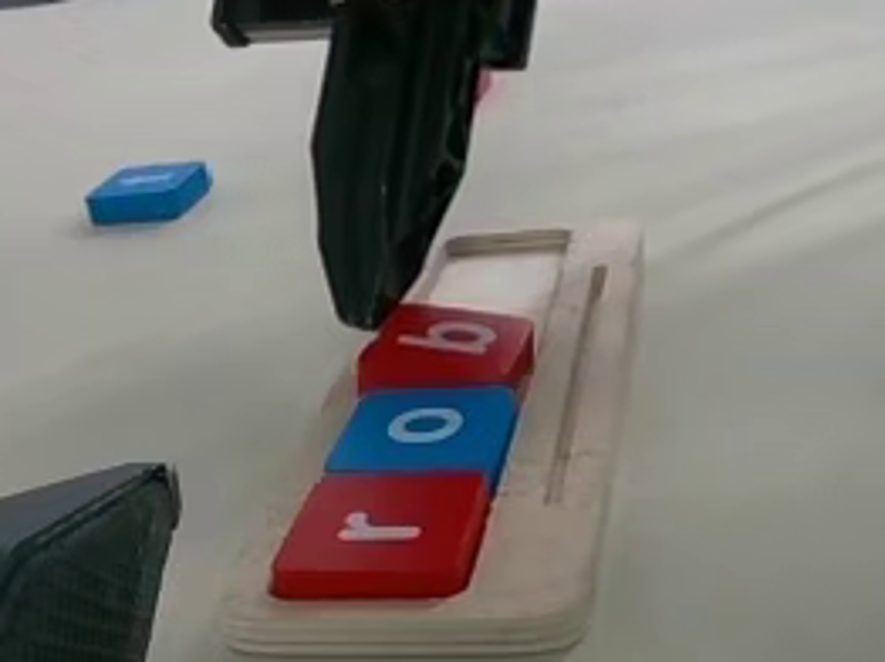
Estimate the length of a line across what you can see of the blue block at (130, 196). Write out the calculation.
True span ≈ 4.0 cm
Edge pixels: (85, 201), (209, 188)
Span in the image = sqrt((209 - 85)^2 + (201 - 188)^2) = 125 px
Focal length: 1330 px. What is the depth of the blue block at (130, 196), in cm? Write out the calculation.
Depth = focal length * true span / span in the image = 1330 * 4.0 / 125 = 42.6 cm
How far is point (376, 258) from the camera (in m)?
0.28
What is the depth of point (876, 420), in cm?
26.5
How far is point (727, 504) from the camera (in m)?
0.25
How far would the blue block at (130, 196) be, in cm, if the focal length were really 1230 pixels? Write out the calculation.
Depth = focal length * true span / span in the image = 1230 * 4.0 / 125 = 39.4 cm
